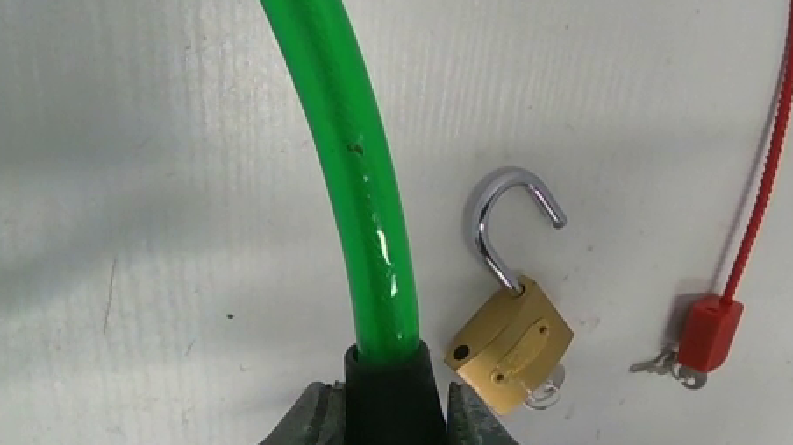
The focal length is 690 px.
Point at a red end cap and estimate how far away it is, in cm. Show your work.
Pixel: (711, 319)
Opposite edges: (697, 371), (720, 297)
Size in pixels = √((720 - 697)² + (371 - 297)²) = 77 px
Real size ≈ 3.8 cm
Distance = focal length × real size / size in pixels = 690 × 3.8 / 77 = 34.1 cm
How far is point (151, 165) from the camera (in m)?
0.19
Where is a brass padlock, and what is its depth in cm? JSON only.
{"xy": [509, 349], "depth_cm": 27.0}
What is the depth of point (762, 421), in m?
0.43
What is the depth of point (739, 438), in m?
0.43
